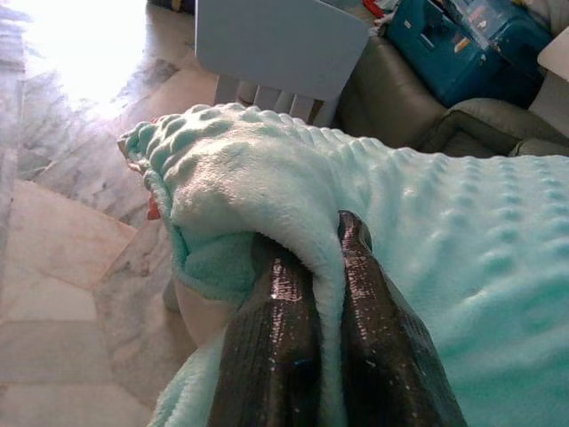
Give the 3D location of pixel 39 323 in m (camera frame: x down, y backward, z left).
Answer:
(0.218, -0.703, 0.489)

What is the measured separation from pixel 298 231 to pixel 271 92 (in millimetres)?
726

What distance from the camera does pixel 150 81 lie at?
1352 mm

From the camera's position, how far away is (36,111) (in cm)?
105.0

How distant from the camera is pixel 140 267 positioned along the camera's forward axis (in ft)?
2.80

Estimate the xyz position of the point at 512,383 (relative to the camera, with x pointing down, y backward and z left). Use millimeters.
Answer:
(43, -89, -56)

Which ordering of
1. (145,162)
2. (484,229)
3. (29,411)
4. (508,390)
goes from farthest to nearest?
1. (29,411)
2. (145,162)
3. (484,229)
4. (508,390)

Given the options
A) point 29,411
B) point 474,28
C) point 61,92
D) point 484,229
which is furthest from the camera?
point 61,92

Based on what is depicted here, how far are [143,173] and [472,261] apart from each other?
12.9cm

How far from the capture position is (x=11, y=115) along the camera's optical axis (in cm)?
100.9

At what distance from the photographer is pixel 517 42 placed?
0.88 m

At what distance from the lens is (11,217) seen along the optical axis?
826mm

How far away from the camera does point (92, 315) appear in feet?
2.46

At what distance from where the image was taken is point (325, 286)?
67 millimetres

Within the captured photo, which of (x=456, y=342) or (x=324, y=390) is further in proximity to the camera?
(x=456, y=342)

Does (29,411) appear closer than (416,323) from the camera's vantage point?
No

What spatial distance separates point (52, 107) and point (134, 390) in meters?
0.88

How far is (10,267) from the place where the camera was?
29.80 inches

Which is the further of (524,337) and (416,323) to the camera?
(524,337)

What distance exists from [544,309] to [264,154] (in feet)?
0.30

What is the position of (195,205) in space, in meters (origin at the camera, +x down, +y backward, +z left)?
(-0.002, -0.091, 0.023)

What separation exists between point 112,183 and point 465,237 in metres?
1.01

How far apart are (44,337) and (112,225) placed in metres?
0.30
